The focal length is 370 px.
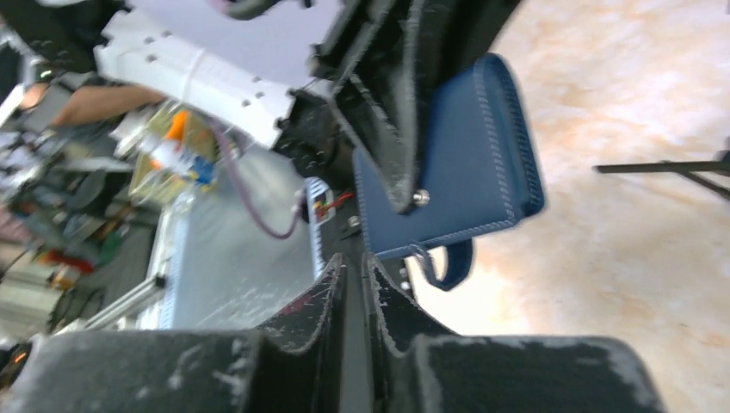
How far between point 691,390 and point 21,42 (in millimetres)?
628

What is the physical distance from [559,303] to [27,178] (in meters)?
2.995

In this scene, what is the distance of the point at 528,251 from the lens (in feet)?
1.174

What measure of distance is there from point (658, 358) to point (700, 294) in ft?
0.183

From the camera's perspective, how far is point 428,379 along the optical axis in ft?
0.102

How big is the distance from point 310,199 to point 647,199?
0.426 meters

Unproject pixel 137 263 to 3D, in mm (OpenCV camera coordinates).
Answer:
(-1690, 405, 2736)

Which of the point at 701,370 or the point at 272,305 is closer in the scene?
the point at 701,370

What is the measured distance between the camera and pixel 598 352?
0.034 meters

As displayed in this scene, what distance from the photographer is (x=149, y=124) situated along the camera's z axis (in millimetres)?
1045

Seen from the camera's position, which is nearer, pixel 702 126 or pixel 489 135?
pixel 489 135

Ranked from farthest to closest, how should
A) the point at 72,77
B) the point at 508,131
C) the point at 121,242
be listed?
the point at 121,242
the point at 72,77
the point at 508,131

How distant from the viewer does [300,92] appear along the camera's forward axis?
1.470ft

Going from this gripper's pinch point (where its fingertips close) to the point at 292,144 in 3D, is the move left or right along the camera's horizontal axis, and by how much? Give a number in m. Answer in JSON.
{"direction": "left", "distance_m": 0.082}

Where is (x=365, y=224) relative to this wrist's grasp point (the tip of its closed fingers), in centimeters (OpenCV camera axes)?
(0.4, -1.2, 6.9)

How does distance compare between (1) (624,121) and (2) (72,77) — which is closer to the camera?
(1) (624,121)

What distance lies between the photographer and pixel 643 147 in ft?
1.105

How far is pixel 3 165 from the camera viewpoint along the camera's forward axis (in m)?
2.219

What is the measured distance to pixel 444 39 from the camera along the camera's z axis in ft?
0.628

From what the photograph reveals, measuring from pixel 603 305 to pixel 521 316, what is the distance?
0.066m

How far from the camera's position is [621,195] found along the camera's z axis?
33.1cm

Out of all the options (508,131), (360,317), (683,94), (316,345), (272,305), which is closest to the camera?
(316,345)

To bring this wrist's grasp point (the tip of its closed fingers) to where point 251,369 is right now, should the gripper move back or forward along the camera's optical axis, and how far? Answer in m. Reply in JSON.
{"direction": "back", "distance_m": 0.118}

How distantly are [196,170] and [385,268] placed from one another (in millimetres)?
515

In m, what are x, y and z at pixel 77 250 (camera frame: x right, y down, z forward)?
(-2.462, 0.358, 3.151)

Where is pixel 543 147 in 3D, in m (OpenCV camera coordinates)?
(0.191, -0.066, 0.396)

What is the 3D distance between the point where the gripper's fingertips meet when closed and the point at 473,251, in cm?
6.5
